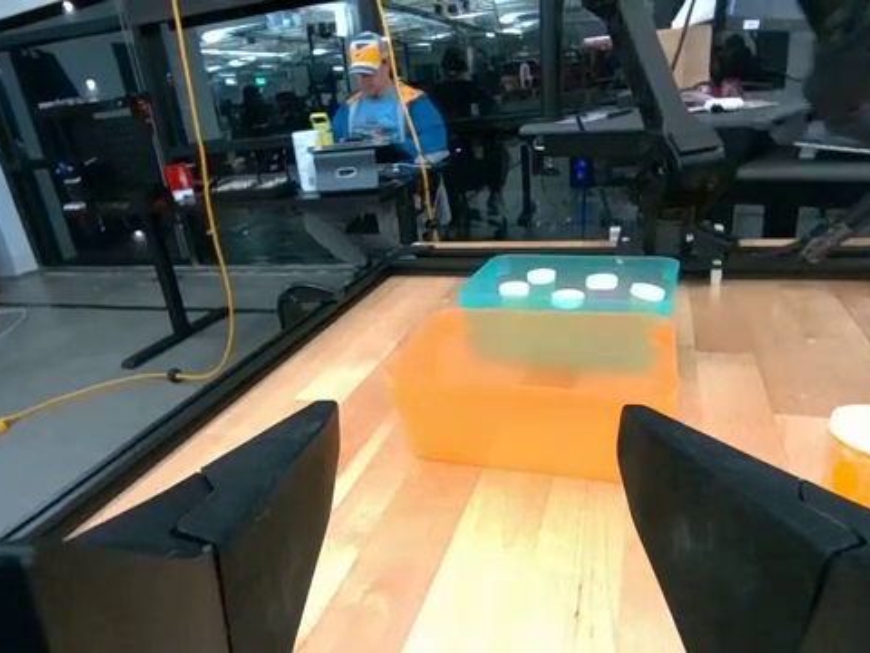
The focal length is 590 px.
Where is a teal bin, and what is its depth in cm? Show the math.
Location: (591, 283)
Opposite edges: (469, 279), (675, 287)
Apparent size = √((675 - 469)² + (287 - 279)²) = 206 px
Physical size ≈ 18.3 cm
Depth = focal length · physical size / apparent size = 590 · 18.3 / 206 = 52.4 cm
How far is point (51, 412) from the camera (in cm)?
215.4
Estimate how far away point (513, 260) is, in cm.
60.5
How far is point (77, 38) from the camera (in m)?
3.244
